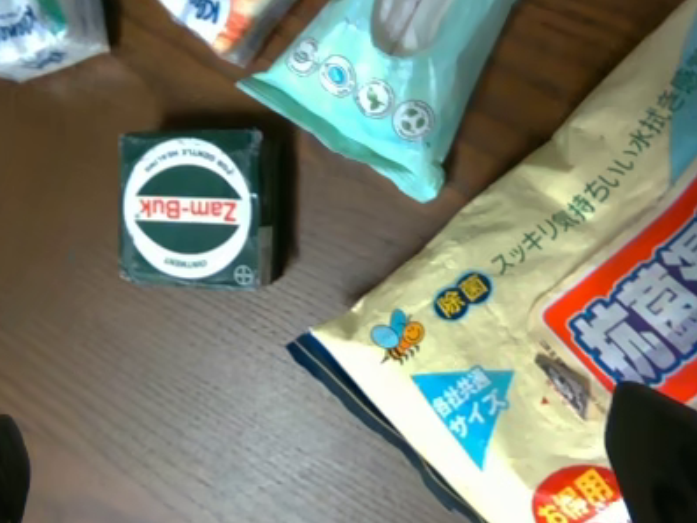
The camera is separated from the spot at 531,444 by seventeen centimetres.
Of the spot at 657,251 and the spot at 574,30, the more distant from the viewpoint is the spot at 574,30.
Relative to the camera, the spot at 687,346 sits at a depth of fifteen centimetres.
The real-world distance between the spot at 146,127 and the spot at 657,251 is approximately twenty centimetres.
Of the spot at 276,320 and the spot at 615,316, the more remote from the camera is the spot at 276,320.
